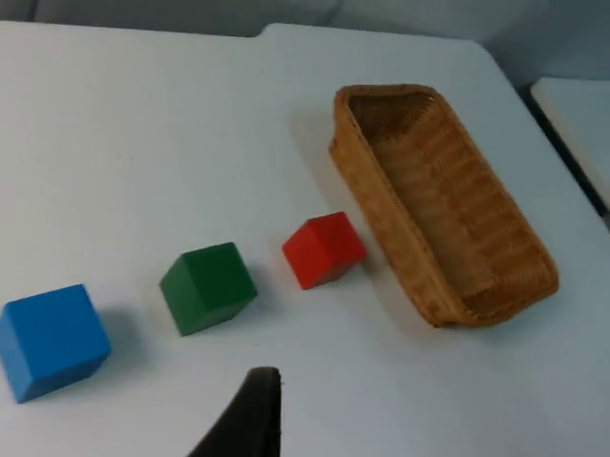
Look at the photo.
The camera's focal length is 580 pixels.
From the viewpoint of this photo, the whole blue cube at (53,340) is 365 mm away.
A gripper closing on the red cube at (322,249) needs an opening of about 69 mm.
Comparing how far the red cube at (322,249) and the wicker basket at (471,264) are from the camera, the farther is the wicker basket.
The estimate for the length of the wicker basket at (471,264) is 299 mm.
